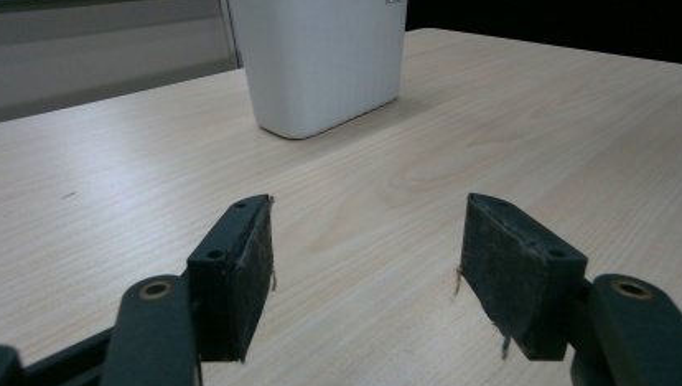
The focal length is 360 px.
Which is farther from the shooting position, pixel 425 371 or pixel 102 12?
pixel 102 12

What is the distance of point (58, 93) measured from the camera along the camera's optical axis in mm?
1257

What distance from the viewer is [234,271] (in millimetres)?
72

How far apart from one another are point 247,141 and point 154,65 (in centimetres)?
138.8

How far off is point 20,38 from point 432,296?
1.548 metres

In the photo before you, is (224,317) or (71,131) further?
(71,131)

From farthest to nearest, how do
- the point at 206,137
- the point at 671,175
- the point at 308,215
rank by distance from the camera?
1. the point at 206,137
2. the point at 671,175
3. the point at 308,215

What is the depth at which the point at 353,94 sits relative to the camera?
30.2cm

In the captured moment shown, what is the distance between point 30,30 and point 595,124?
155.1cm

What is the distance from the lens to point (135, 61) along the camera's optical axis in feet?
4.486

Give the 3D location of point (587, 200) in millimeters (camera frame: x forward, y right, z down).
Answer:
(216, 149, 4)

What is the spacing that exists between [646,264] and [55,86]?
5.346 ft

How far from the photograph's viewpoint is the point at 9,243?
0.195 metres

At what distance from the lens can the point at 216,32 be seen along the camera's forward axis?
4.957 feet

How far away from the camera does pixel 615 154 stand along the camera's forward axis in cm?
26.0

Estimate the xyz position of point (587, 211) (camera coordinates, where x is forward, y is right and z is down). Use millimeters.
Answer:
(206, 142, 11)

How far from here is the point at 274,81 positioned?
265 mm

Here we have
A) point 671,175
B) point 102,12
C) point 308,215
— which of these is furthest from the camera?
point 102,12

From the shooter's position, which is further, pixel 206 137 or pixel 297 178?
pixel 206 137

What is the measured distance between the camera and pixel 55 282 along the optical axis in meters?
0.170

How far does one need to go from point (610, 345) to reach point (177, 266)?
17.5cm

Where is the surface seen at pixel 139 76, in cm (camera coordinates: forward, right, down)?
(139.8, -79.6, -45.8)

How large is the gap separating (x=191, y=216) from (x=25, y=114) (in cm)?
145.9
